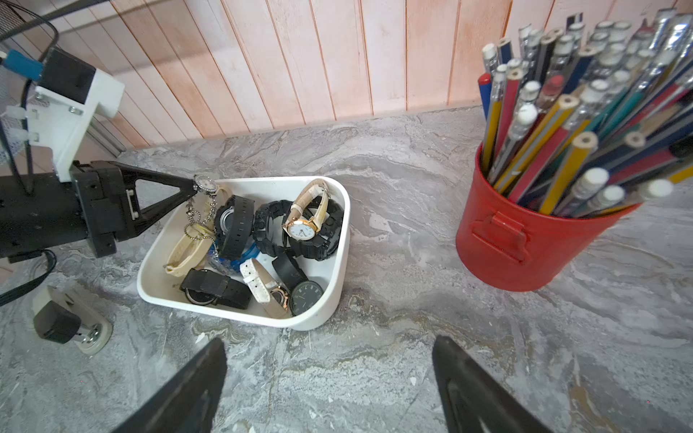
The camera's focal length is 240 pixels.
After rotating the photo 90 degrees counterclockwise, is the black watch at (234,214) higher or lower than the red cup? lower
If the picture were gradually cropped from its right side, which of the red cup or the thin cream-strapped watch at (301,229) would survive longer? the thin cream-strapped watch
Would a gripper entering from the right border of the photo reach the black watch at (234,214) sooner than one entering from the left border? no
